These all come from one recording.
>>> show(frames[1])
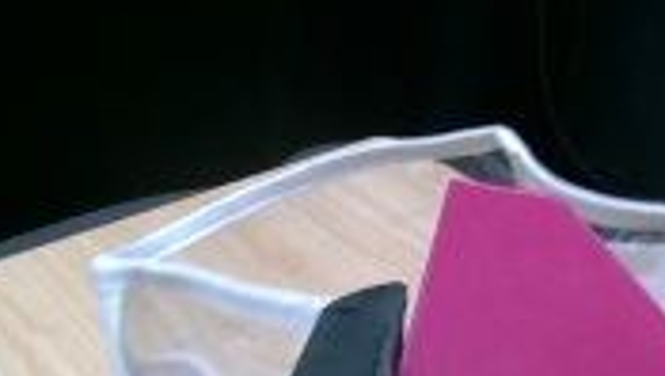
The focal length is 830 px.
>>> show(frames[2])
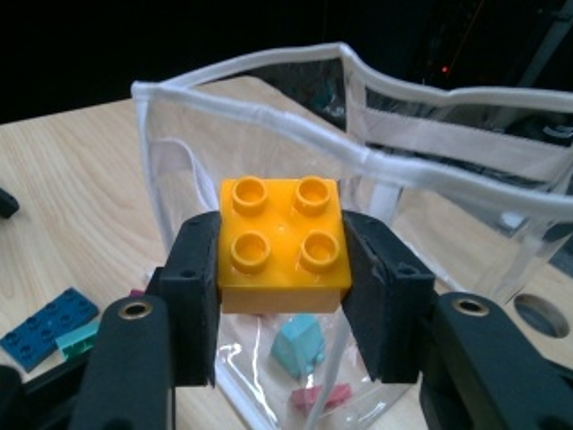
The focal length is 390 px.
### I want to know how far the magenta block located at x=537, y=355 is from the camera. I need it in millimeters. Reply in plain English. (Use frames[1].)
The camera sees the magenta block located at x=537, y=355 at a depth of 88 mm.

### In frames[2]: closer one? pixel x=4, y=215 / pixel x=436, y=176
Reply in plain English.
Measured from the camera, the closer of pixel x=4, y=215 and pixel x=436, y=176 is pixel x=436, y=176.

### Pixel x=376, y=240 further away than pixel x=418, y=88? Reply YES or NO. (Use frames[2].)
NO.

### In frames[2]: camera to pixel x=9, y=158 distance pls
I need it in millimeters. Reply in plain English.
Pixel x=9, y=158 sits 410 mm from the camera.

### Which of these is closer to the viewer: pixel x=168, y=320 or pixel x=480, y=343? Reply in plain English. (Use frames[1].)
Between pixel x=168, y=320 and pixel x=480, y=343, the one more in the foreground is pixel x=480, y=343.

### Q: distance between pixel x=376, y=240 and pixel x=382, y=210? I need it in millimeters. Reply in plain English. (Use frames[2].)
From pixel x=376, y=240 to pixel x=382, y=210 it is 67 mm.

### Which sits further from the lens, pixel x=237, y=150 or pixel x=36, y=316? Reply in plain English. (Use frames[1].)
When pixel x=36, y=316 and pixel x=237, y=150 are compared by camera distance, the farther is pixel x=237, y=150.

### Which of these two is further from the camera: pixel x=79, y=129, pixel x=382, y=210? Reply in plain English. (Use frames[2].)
Depth comparison of pixel x=79, y=129 and pixel x=382, y=210: the farther is pixel x=79, y=129.

